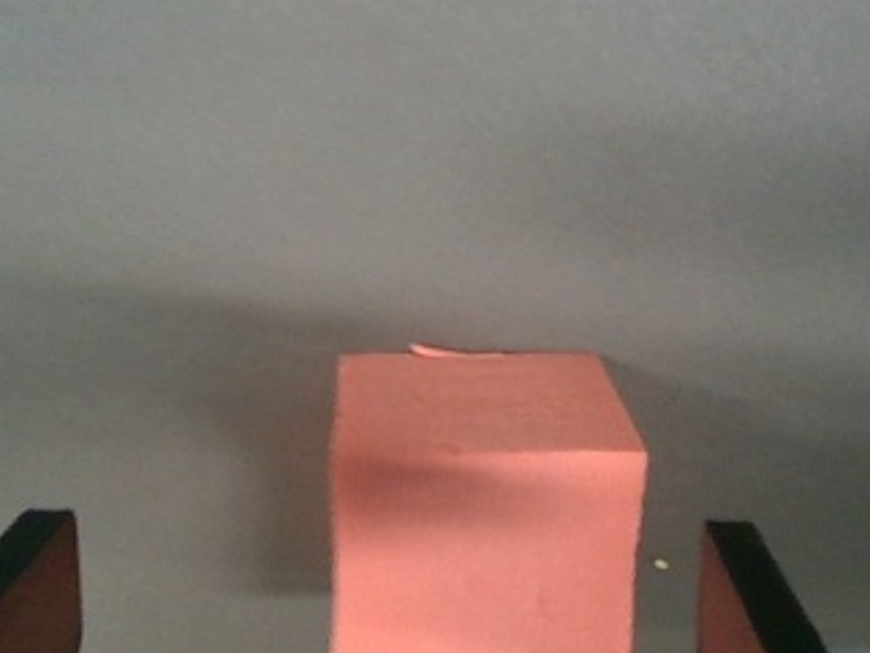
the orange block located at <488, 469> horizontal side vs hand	right
